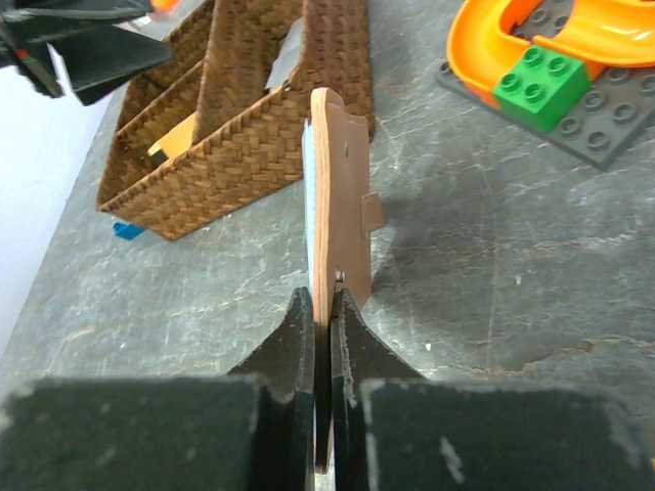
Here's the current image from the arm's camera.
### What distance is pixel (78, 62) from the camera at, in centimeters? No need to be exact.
It's about 32 centimeters away.

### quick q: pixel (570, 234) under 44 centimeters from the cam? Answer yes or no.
Yes.

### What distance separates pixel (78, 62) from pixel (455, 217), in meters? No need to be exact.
About 0.29 meters apart.

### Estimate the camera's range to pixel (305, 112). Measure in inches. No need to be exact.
It's roughly 11 inches from the lens.

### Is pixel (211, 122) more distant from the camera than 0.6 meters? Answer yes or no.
No.

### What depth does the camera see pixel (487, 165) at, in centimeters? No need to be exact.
Looks like 25 centimeters.

